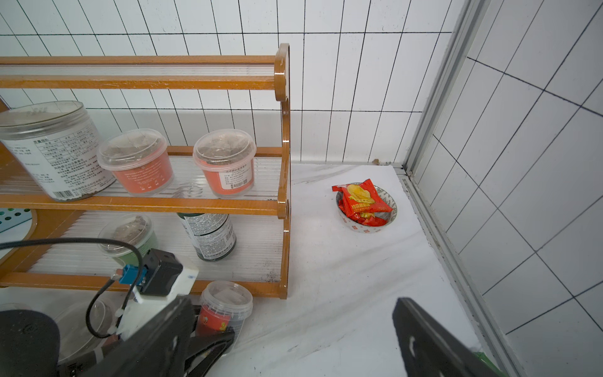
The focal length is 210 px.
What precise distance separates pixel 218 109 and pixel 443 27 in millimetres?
548

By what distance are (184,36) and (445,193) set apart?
2.238ft

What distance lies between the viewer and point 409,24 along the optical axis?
439 millimetres

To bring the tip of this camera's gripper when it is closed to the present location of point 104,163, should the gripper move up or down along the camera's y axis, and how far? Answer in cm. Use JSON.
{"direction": "up", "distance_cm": 7.9}

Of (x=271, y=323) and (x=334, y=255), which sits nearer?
(x=271, y=323)

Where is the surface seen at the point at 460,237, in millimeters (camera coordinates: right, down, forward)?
(348, 94, 439)

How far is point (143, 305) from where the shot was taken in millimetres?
207

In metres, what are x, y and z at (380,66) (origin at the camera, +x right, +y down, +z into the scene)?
(0.202, -0.264, 0.490)

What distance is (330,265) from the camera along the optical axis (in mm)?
389

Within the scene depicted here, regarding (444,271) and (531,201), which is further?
(444,271)

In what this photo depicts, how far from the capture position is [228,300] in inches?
11.31

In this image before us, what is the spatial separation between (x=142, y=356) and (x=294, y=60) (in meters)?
0.54

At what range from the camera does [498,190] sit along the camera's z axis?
358 millimetres

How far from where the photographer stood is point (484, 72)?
15.29 inches

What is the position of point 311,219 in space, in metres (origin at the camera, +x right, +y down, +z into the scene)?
(0.038, 0.064, 0.469)

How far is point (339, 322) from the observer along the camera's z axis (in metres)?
0.32

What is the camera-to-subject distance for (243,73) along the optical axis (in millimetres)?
229

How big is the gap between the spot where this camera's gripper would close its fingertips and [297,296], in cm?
28.1

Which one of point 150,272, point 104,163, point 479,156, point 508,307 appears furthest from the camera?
point 479,156

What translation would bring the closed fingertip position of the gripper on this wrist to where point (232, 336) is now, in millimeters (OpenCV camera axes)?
(-81, 129, 182)

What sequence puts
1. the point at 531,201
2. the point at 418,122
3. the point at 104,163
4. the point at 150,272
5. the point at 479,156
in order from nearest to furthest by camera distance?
1. the point at 150,272
2. the point at 104,163
3. the point at 531,201
4. the point at 479,156
5. the point at 418,122

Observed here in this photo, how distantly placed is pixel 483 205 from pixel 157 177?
1.790 feet

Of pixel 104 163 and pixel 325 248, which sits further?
pixel 325 248

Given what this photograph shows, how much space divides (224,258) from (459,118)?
0.55 m

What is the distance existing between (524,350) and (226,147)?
0.51 metres

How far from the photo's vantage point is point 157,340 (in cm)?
7.2

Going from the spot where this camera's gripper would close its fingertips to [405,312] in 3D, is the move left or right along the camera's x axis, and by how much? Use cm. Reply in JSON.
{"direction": "right", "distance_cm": 4.5}
